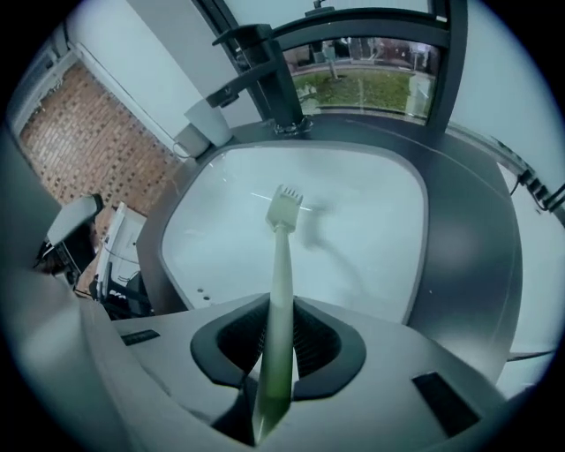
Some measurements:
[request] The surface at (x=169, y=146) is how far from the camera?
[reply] 1416 mm
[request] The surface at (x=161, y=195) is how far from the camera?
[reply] 389 mm
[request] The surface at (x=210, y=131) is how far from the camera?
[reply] 277 mm
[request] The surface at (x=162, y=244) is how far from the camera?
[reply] 289 mm
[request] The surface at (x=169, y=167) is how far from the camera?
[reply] 1627 mm
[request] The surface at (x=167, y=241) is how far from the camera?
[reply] 291 mm
